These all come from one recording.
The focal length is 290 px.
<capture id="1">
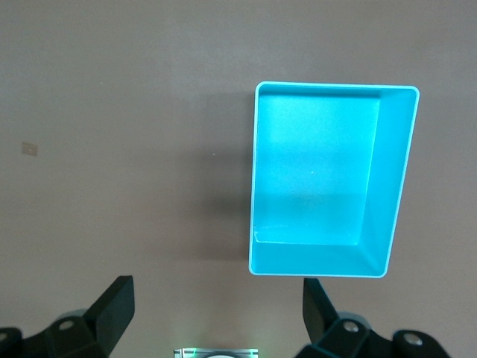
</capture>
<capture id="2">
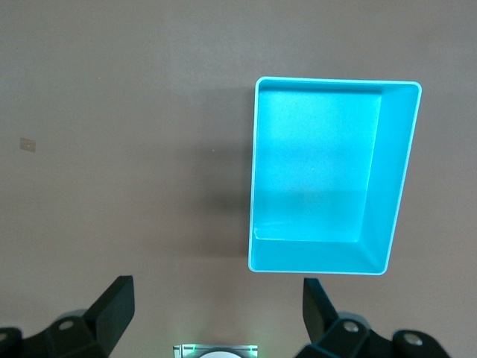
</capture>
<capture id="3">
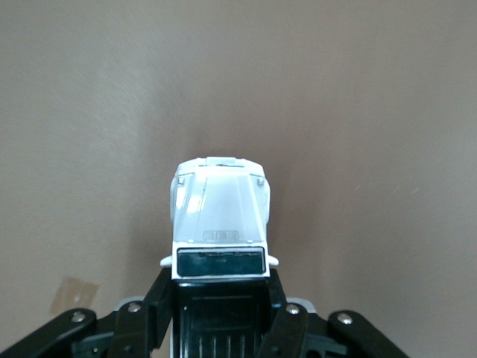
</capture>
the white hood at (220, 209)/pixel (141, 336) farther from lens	The white hood at (220, 209)
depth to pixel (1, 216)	17.9 cm
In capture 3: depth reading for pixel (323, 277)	22.1 cm
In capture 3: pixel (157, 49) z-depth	18.0 cm
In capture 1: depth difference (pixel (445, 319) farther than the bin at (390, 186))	15.6 cm
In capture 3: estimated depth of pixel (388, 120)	21.2 cm
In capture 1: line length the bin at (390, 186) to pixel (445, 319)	39.7 cm
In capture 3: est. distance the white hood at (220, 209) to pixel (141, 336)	6.5 cm
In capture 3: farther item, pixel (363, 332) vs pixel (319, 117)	Pixel (319, 117)
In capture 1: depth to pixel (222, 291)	62.5 cm
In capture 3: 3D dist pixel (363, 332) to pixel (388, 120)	16.3 cm
